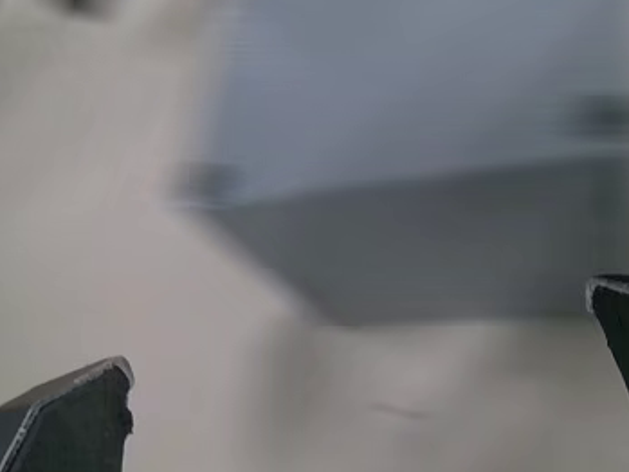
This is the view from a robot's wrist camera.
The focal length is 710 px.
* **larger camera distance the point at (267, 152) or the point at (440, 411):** The point at (440, 411).
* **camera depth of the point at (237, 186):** 10.3 centimeters.
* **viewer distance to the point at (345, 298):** 12.5 centimeters.
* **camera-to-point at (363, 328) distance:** 14.0 centimeters.
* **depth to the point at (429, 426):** 12.6 centimeters.
